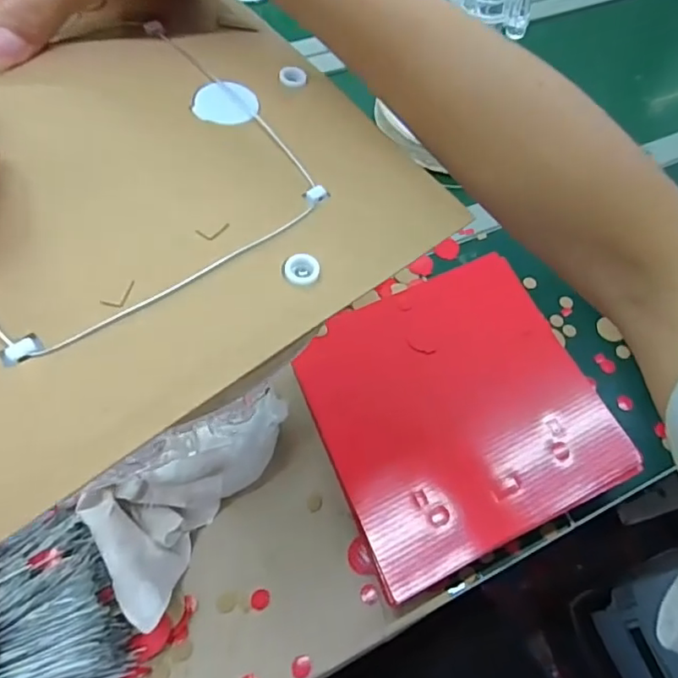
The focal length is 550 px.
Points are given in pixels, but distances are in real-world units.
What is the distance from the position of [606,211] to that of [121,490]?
1.371 ft

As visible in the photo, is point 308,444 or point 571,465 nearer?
point 571,465

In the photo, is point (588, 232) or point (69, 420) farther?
point (588, 232)

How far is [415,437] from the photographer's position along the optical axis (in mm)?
462

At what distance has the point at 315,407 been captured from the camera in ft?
1.551

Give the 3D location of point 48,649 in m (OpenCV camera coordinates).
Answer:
(-0.189, 0.202, 0.423)

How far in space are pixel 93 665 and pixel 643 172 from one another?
45.0 centimetres

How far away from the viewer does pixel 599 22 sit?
893 millimetres

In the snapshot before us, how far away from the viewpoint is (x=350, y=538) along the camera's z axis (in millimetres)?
474

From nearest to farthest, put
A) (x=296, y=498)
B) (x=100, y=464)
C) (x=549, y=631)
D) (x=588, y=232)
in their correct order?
(x=100, y=464) < (x=588, y=232) < (x=296, y=498) < (x=549, y=631)

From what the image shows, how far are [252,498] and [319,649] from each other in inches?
4.80

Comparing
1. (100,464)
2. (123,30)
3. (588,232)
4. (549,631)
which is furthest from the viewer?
(549,631)

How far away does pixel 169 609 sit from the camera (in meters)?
0.452

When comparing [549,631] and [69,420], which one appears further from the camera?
[549,631]

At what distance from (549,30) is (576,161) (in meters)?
0.856

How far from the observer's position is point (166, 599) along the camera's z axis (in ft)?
1.434

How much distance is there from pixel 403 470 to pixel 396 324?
0.409ft

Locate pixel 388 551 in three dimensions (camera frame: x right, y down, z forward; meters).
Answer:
(0.038, 0.149, 0.419)

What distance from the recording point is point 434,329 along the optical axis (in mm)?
494

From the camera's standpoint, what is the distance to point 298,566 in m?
0.469

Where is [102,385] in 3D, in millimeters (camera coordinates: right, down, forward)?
(-71, 12, 181)

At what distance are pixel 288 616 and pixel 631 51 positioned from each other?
3.846 feet

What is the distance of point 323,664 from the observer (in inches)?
17.19
